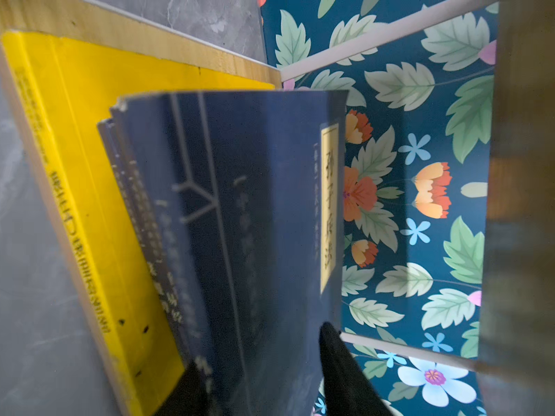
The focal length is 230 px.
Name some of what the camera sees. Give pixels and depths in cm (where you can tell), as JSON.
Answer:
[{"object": "yellow book", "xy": [85, 144], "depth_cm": 7.7}, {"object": "navy book", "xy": [247, 216]}]

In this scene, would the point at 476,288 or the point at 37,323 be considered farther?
the point at 476,288

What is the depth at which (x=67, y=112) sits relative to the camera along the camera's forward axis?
73 mm

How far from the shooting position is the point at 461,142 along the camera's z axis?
9.94 inches

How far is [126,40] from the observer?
0.327 feet

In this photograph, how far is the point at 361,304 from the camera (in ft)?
1.16

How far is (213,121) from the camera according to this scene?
0.06 meters

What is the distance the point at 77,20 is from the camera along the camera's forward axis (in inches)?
3.32

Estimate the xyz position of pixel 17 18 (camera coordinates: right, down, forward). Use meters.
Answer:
(-0.082, -0.056, 0.070)

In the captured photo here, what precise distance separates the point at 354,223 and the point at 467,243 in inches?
4.86

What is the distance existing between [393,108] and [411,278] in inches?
7.98

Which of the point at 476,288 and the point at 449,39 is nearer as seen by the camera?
the point at 449,39

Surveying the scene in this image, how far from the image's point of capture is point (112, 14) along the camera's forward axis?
0.10m

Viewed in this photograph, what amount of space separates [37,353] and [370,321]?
14.33 inches

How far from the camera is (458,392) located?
1.083 feet

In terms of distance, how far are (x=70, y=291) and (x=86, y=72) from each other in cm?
9.8

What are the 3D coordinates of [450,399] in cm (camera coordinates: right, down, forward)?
(23.8, 24.9, 33.9)

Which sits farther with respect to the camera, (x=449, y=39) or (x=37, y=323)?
(x=449, y=39)
